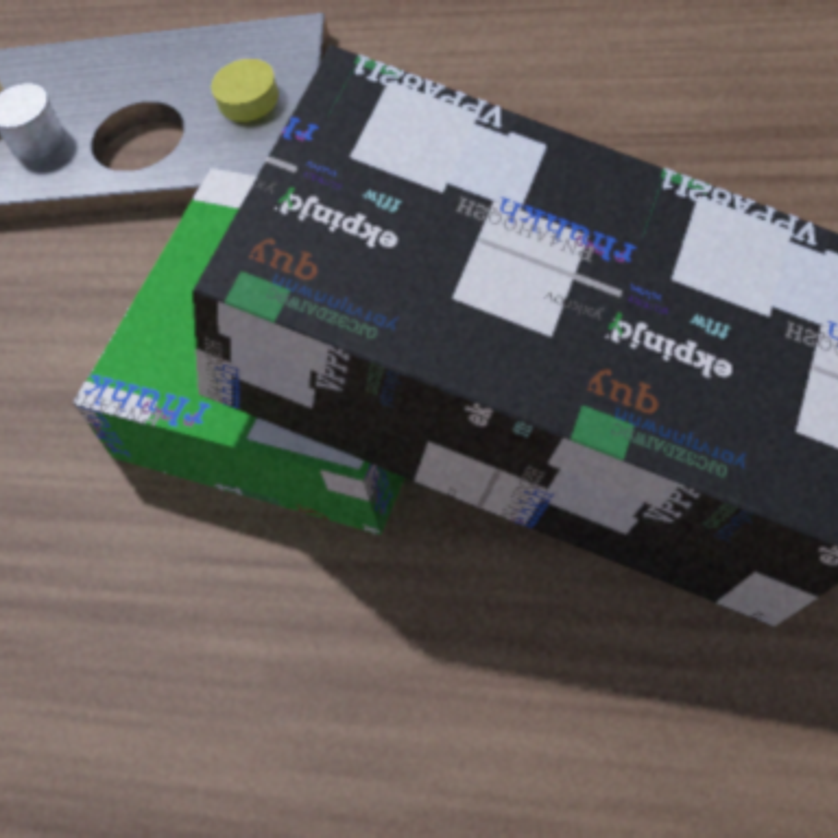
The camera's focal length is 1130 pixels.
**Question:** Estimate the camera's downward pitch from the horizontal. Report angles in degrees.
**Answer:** 57

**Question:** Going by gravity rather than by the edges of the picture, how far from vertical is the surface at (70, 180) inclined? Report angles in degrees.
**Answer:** 90

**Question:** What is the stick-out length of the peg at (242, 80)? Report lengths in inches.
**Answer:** 0.3

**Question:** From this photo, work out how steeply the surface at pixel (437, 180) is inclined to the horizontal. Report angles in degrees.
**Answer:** 17

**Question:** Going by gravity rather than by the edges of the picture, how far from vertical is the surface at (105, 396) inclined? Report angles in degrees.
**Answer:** 90

